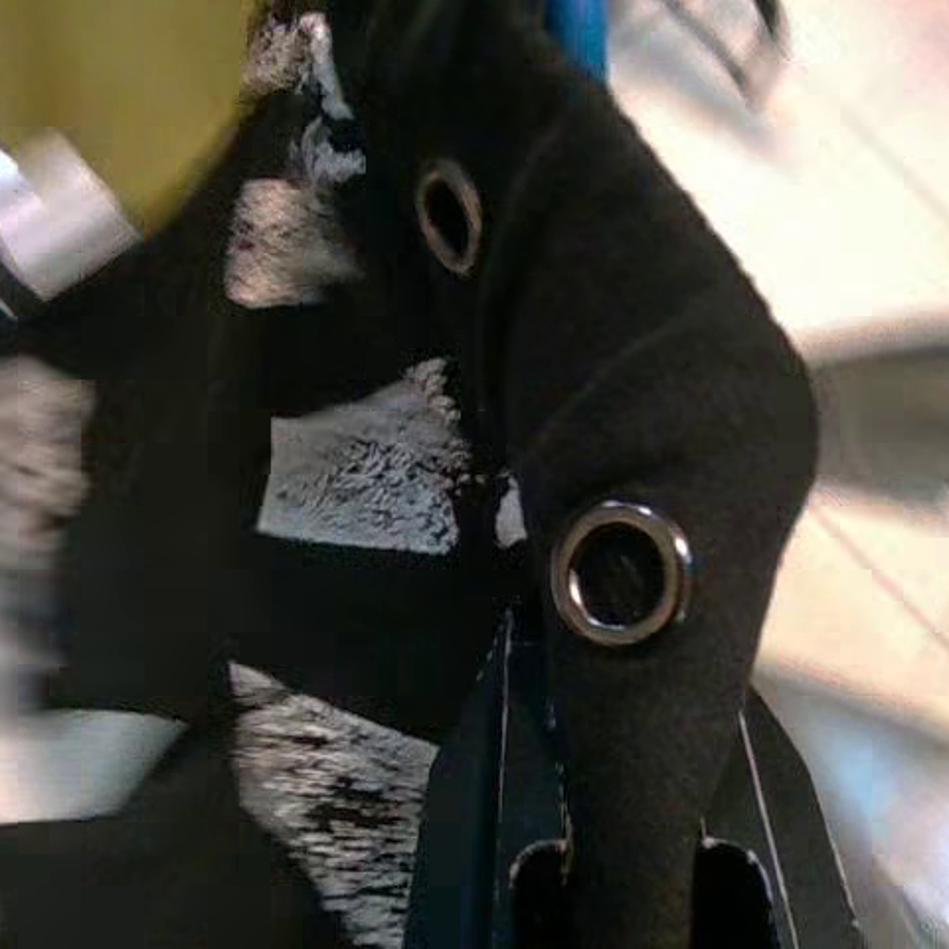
Check whether the width of the metal eyelet at <631, 532> is under 31 mm. Write 1 for yes and 0 for no.
Answer: 1
